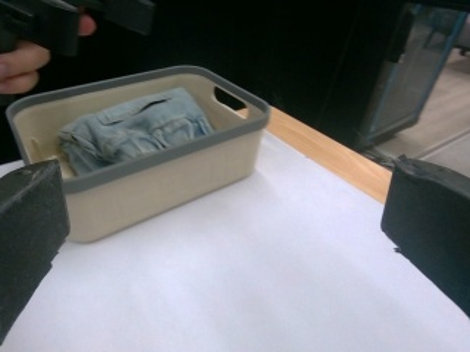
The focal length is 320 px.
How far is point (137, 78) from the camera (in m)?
0.448
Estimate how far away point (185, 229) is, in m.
0.343
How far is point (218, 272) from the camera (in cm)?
30.2
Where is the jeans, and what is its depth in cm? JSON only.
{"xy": [156, 121], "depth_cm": 37.8}
